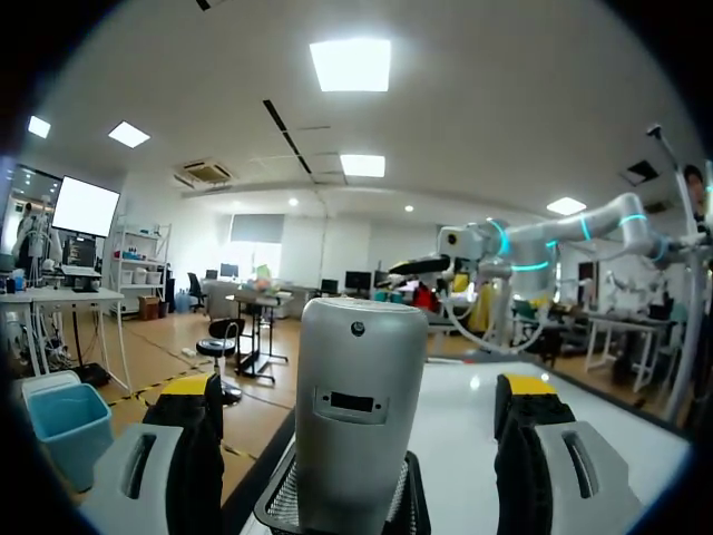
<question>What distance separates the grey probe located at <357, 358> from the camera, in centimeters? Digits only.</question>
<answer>6.8</answer>
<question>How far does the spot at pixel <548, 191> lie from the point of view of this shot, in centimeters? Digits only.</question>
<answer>271.7</answer>
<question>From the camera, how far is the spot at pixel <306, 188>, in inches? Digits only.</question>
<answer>151.9</answer>
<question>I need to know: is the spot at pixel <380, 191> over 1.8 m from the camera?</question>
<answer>yes</answer>
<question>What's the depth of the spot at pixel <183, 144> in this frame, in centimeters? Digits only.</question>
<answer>214.6</answer>
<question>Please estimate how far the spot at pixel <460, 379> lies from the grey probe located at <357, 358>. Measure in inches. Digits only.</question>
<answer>20.7</answer>
